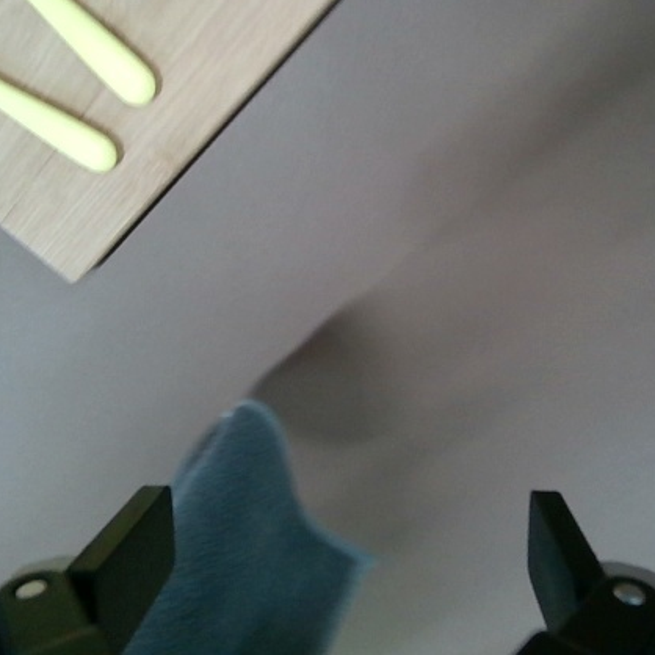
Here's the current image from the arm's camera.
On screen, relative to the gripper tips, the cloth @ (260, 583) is lower.
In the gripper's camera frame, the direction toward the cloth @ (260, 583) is down.
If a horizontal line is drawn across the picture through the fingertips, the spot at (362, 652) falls below it.
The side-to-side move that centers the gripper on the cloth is 4.4 cm left.
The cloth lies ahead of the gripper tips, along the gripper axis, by 7.9 cm.
